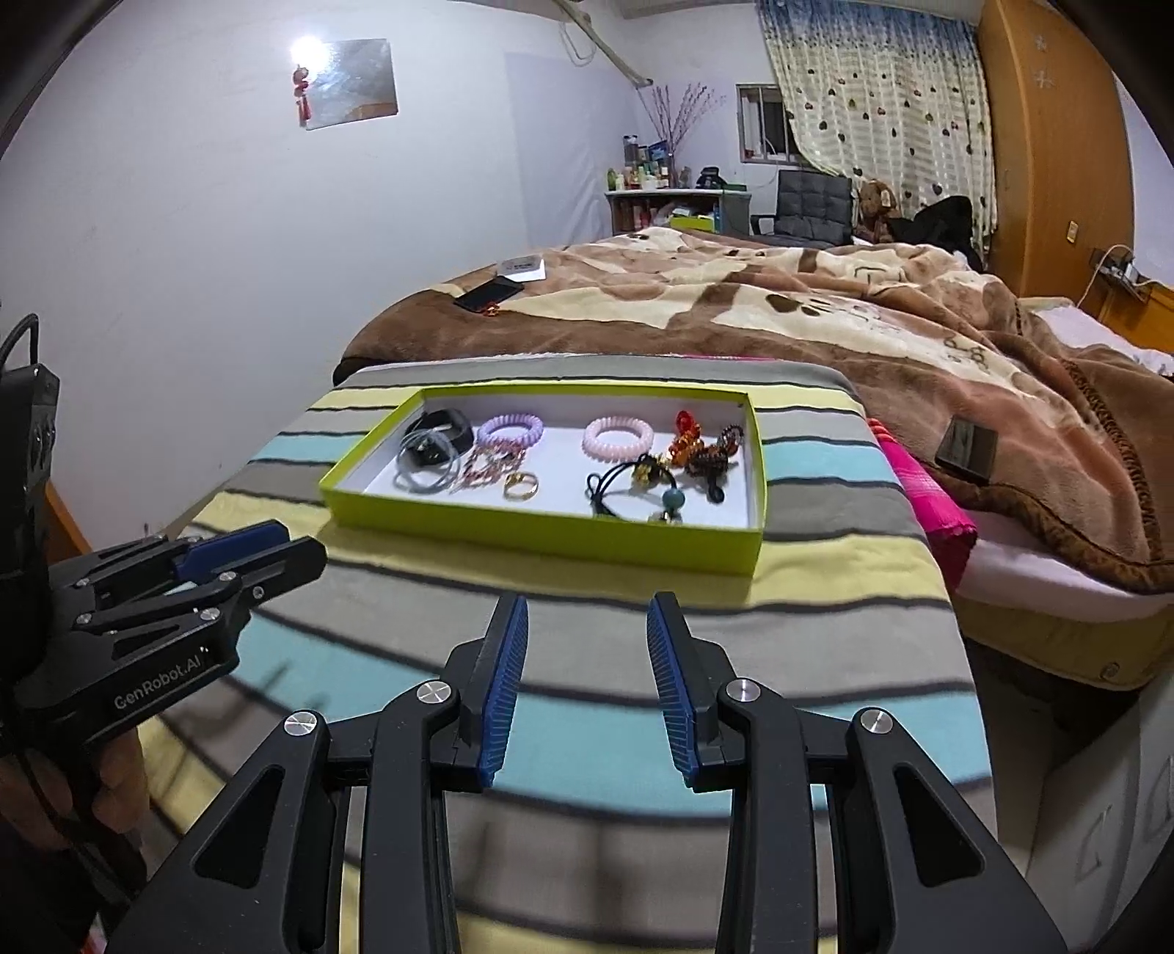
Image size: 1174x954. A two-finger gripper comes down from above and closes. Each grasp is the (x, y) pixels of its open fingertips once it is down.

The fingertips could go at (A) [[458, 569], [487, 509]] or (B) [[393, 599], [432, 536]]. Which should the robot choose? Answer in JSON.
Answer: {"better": "A", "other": "finger_hits_object"}

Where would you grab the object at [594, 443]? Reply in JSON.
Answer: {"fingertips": [[660, 475], [779, 484]]}

